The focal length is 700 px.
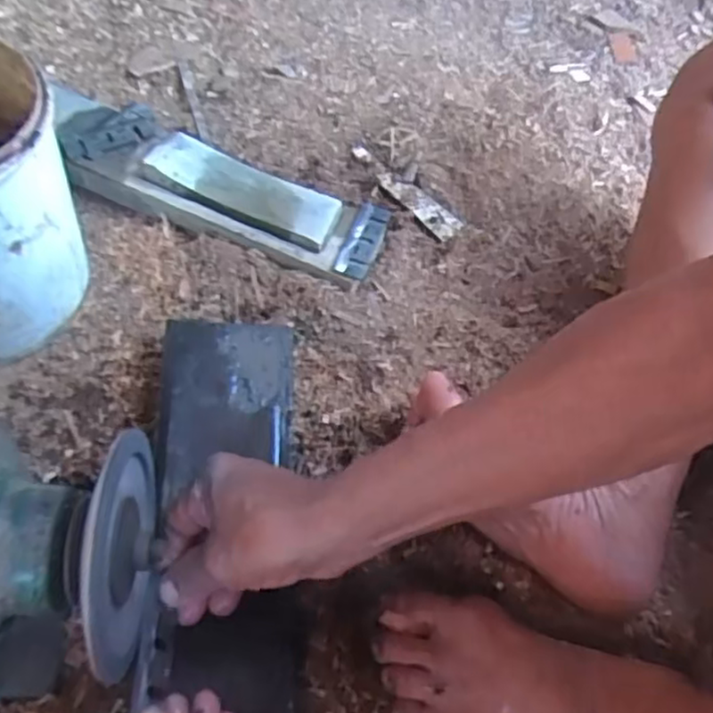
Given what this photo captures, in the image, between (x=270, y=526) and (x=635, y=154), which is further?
(x=635, y=154)

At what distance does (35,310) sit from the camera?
1.742ft

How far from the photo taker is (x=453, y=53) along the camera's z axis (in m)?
0.824

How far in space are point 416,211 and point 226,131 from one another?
21.5 centimetres

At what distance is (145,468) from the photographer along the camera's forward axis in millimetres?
379

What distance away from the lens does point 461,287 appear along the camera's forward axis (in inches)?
25.11

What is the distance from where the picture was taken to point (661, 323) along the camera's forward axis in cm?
31.8

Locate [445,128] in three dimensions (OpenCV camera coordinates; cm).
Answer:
(9.6, -24.5, 75.1)

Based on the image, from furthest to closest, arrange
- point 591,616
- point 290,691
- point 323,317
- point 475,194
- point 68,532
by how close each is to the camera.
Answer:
point 475,194, point 323,317, point 591,616, point 290,691, point 68,532

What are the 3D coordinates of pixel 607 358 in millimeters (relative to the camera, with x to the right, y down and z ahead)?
(117, 1, 327)

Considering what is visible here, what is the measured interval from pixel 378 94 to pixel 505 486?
1.808ft

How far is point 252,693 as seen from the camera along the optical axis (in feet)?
1.393

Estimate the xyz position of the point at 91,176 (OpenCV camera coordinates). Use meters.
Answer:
(-0.242, -0.165, 0.634)

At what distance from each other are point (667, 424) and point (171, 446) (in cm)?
31.8

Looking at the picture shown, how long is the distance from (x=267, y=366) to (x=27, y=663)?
0.246m

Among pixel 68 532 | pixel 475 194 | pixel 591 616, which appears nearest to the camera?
pixel 68 532

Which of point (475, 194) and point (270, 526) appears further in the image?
point (475, 194)

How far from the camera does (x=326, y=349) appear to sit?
0.584m

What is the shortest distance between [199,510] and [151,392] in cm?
17.6

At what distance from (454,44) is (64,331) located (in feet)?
1.864

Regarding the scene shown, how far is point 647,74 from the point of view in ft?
2.687

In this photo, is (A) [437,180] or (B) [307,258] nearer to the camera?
(B) [307,258]

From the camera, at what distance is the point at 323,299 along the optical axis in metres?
0.595
